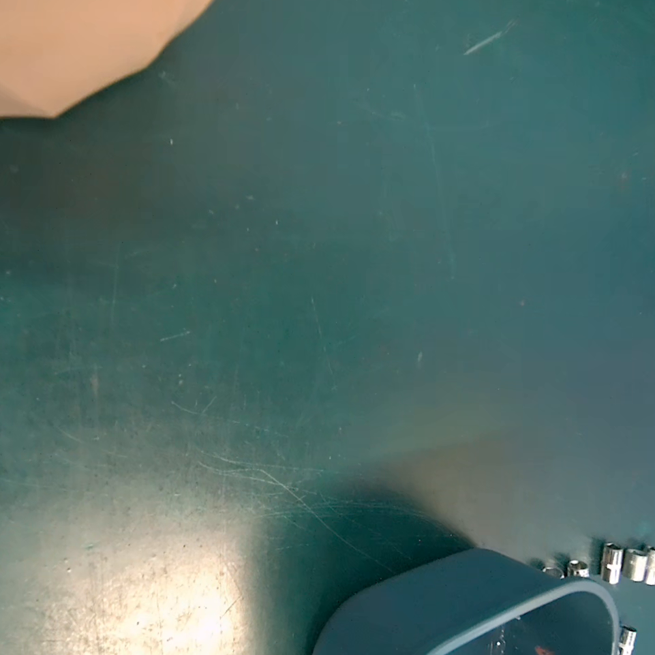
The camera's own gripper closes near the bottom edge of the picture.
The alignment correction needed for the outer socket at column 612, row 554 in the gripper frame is 24.4 centimetres right and 16.1 centimetres down.
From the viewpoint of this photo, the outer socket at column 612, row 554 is 33.3 centimetres away.
